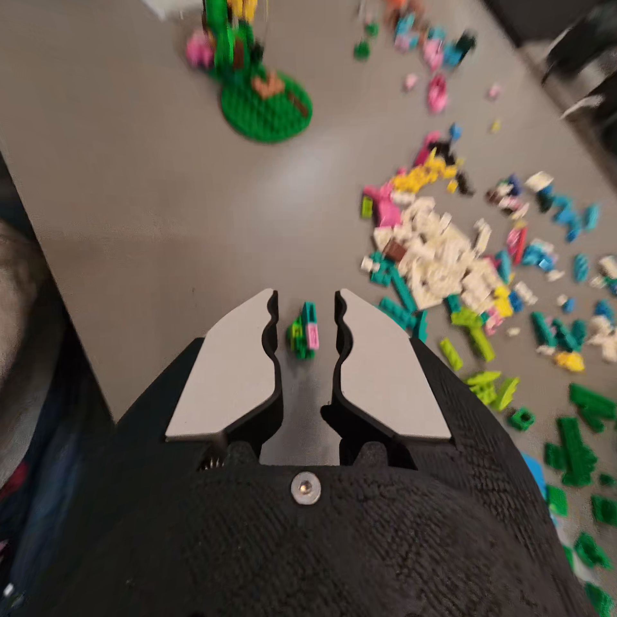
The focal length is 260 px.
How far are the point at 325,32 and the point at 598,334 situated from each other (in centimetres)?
40.3

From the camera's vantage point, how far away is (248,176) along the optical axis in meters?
0.198

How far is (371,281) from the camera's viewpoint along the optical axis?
8.00 inches

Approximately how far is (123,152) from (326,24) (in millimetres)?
254

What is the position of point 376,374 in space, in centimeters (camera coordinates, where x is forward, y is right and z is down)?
(7.9, 2.1, 2.0)

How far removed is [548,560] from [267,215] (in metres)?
0.200

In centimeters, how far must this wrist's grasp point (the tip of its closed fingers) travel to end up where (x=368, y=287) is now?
7.4

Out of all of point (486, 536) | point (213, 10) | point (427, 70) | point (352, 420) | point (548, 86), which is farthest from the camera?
point (548, 86)

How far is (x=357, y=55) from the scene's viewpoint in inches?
10.55

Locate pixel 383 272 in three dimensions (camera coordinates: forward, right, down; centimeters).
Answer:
(20.7, 6.0, -2.9)

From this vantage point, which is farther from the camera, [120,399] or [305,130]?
[305,130]

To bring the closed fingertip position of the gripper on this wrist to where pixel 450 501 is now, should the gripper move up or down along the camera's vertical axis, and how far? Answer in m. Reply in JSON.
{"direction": "down", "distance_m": 0.044}

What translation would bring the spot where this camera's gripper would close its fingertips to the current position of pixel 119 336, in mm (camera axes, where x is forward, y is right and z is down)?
(4, -108, 24)

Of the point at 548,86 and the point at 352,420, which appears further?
the point at 548,86

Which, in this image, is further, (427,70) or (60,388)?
(427,70)

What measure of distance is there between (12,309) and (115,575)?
22.5cm

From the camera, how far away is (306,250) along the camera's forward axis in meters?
0.195

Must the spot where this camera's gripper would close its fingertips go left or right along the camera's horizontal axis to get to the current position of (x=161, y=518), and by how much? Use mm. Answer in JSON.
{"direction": "left", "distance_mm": 26}

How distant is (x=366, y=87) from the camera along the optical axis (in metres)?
0.260

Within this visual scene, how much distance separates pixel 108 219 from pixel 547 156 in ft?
1.512

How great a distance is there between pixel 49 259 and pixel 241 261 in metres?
0.107

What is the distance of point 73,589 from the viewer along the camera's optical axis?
3.9 cm

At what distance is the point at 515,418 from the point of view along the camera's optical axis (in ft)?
0.640

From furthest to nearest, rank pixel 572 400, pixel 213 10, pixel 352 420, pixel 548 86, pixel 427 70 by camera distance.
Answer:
1. pixel 548 86
2. pixel 427 70
3. pixel 572 400
4. pixel 213 10
5. pixel 352 420

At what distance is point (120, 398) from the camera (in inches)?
5.56

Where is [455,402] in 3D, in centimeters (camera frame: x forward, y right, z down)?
(7.1, 4.0, 2.6)

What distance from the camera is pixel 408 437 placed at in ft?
0.205
